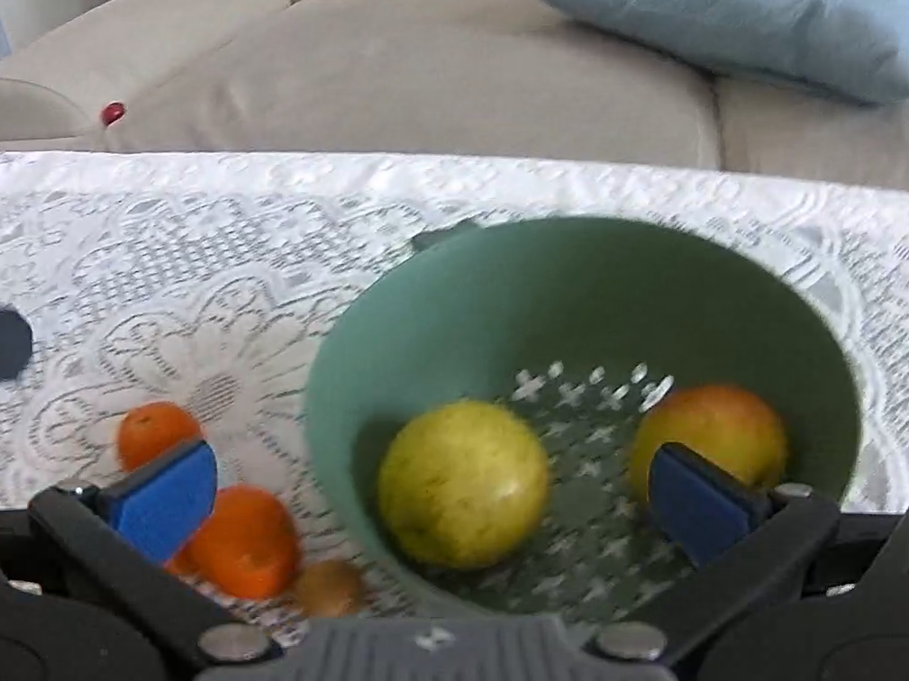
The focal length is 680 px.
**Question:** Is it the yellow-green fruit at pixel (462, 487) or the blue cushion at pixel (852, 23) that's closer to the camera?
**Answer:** The yellow-green fruit.

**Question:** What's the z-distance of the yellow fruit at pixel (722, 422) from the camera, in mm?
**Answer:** About 223 millimetres.

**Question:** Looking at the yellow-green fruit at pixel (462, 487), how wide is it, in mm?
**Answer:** About 64 millimetres.

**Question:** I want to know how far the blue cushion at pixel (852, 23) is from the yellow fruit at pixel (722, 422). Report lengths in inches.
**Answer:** About 19.2 inches.

